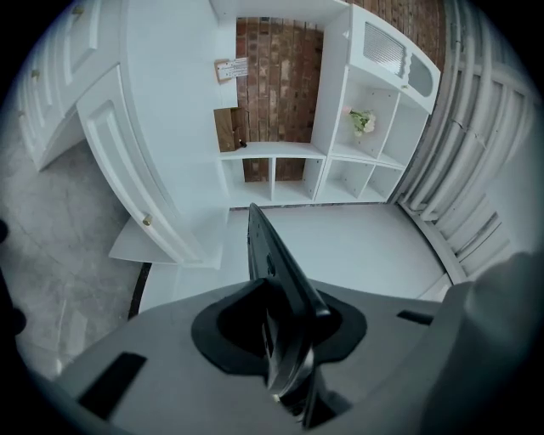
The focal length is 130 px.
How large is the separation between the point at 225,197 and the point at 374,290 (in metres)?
1.141

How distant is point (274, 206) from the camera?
3.976ft

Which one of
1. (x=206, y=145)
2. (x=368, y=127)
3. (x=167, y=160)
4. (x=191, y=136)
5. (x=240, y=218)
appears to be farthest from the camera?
(x=240, y=218)

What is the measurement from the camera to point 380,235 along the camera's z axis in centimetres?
102.3

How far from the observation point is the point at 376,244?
959mm

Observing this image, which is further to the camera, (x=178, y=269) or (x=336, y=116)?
(x=178, y=269)

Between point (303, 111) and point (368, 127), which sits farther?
point (303, 111)

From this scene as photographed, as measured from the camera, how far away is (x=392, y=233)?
104.7 centimetres

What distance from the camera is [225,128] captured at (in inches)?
19.17

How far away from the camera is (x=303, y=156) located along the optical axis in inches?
22.05

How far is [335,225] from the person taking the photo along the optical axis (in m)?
1.100

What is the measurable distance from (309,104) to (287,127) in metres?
0.196

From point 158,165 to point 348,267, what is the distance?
3.637 ft

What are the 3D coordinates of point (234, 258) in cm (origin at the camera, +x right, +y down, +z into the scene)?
(-26.9, 29.5, 84.8)

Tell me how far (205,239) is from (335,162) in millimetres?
940

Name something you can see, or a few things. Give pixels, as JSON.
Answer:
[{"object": "keyboard", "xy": [276, 264]}]

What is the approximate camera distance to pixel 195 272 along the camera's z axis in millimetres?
743

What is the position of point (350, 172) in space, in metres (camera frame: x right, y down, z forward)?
(0.563, -0.322, 0.826)
